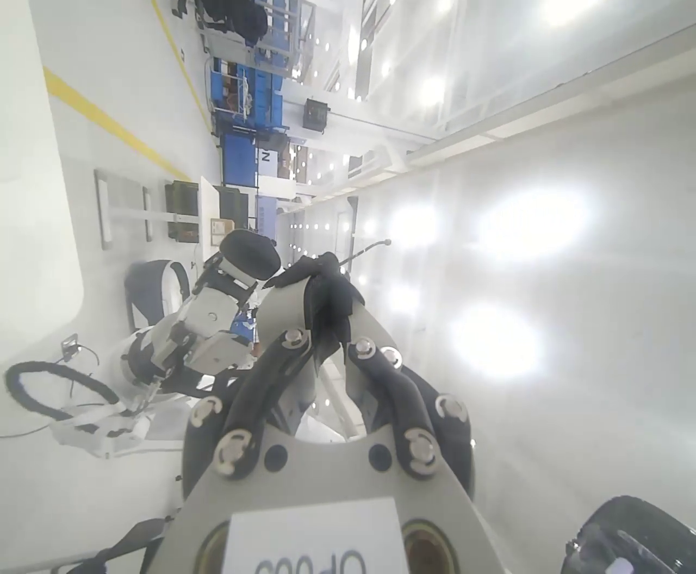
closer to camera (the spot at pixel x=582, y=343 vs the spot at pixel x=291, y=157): The spot at pixel x=582, y=343.
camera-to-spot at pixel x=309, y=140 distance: 5.9 m.
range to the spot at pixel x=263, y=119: 5.4 m.
